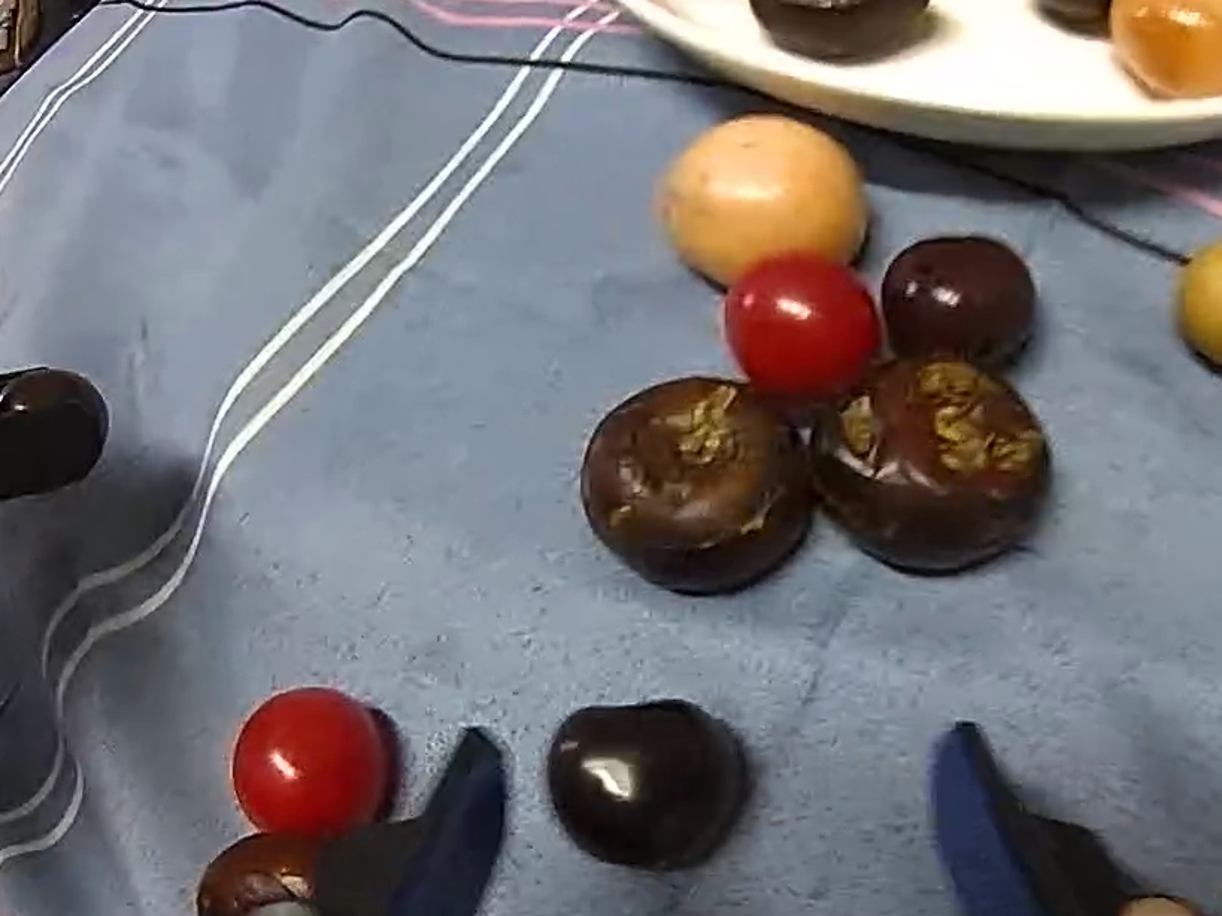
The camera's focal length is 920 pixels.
Suppose the image is mirrored across its horizontal midline. Is the red tomato at column 797, row 315 then right or left of centre?
A. right
B. left
A. right
From the viewpoint of someone looking out from the camera, is the white plate at column 1004, row 79 on their right or left?
A. right
B. left
A. right
Say the white plate at column 1004, row 79 is blown rightward. Does it drift toward the middle or the edge of the image?
A. the edge
B. the middle
A. the edge
